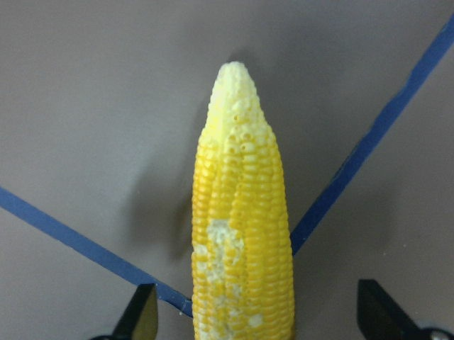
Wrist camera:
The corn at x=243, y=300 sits 1.7 cm from the gripper's fingertips.
